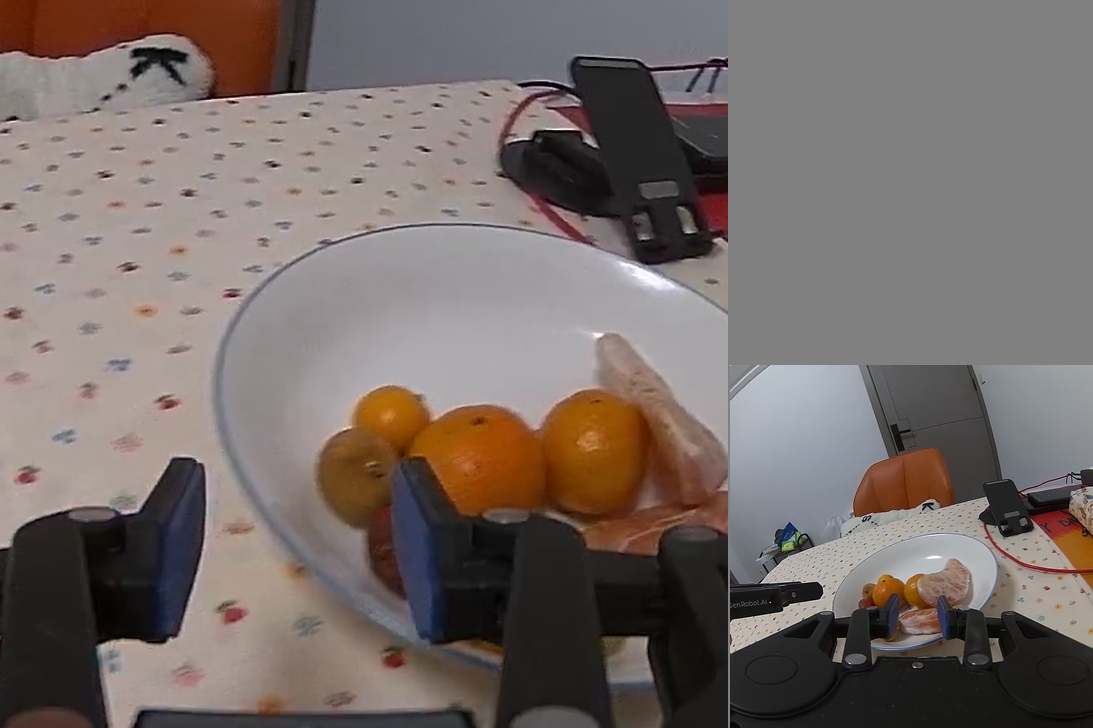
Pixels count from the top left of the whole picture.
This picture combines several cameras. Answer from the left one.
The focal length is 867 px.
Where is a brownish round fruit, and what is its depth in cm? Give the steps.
Position in the image: (358, 474)
Edges: (330, 513), (381, 438)
Size in the image = sqrt((381 - 330)**2 + (513 - 438)**2) = 91 px
True size ~ 2.6 cm
Depth = focal length * true size / size in the image = 867 * 2.6 / 91 = 24.8 cm
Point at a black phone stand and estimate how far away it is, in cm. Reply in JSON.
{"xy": [645, 172], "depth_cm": 42.3}
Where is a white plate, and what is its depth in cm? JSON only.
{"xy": [489, 288], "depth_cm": 32.8}
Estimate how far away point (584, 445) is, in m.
0.24
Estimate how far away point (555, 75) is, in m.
1.22
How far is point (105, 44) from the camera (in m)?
0.74
